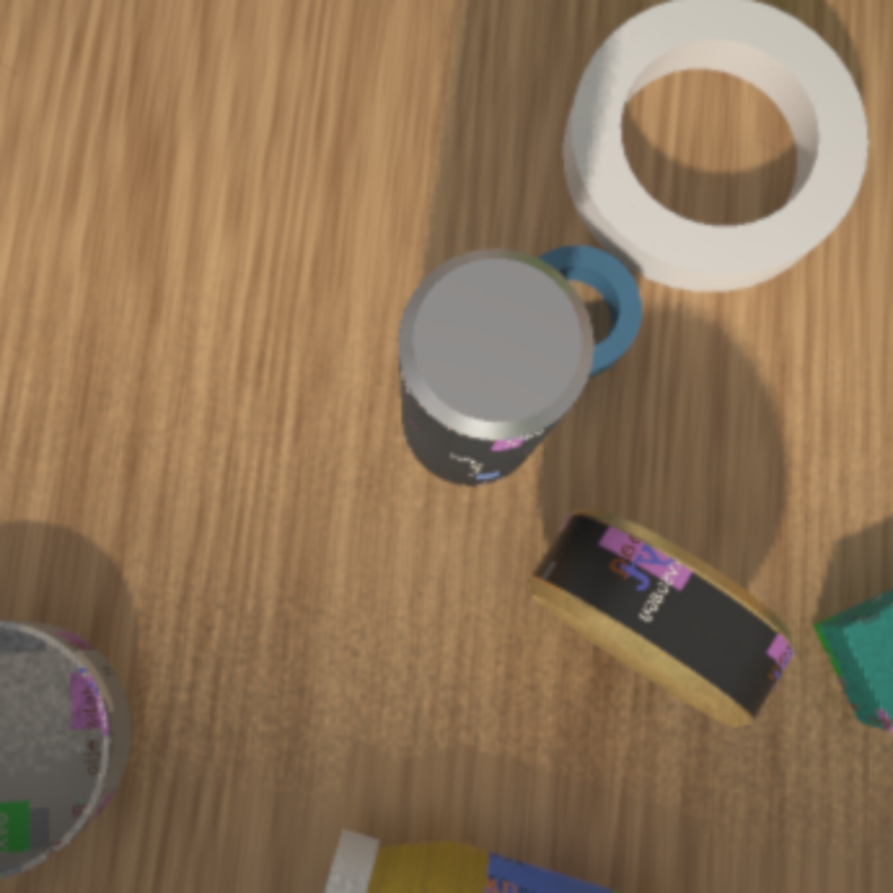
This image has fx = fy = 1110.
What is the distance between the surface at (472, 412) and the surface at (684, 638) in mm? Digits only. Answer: 101
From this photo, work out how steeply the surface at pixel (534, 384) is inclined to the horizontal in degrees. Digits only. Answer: 0
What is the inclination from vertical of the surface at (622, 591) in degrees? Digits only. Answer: 62
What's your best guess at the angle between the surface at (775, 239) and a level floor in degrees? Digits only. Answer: 0
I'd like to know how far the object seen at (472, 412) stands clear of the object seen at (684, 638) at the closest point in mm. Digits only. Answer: 24
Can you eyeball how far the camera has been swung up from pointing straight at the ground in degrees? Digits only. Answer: 8
